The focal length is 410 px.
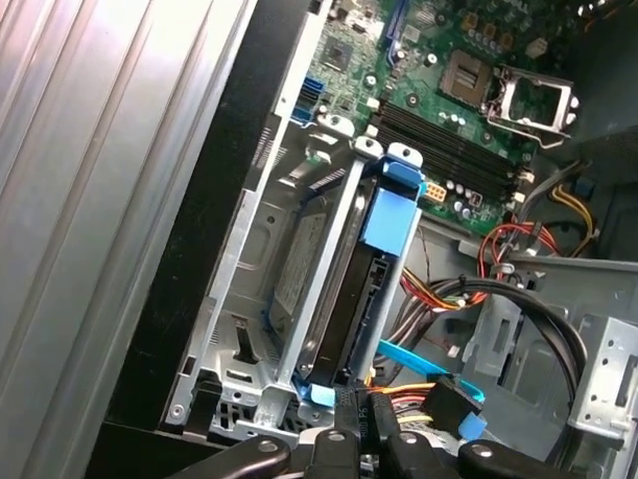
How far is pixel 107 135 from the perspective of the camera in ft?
1.018

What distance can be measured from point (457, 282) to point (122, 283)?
254 mm

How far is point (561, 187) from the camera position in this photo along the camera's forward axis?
0.355 metres

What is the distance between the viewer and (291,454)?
4.29 inches

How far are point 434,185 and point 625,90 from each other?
157 millimetres

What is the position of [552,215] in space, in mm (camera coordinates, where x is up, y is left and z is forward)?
(22, -222, 387)

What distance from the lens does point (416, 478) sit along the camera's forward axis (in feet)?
0.292

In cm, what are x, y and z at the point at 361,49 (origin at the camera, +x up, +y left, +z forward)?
(15.3, -3.5, 33.4)

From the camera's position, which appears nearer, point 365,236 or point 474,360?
point 365,236

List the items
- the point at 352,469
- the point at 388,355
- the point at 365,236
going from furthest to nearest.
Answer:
the point at 388,355 > the point at 365,236 > the point at 352,469

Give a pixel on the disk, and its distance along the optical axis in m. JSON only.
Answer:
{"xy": [300, 268], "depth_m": 0.258}

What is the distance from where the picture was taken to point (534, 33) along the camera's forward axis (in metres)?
0.369

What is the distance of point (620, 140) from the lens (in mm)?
314

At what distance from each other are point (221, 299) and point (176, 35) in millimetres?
249

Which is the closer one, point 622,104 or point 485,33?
point 622,104

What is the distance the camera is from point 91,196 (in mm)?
308

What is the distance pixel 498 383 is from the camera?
14.71 inches

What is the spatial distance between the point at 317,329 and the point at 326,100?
0.204 meters
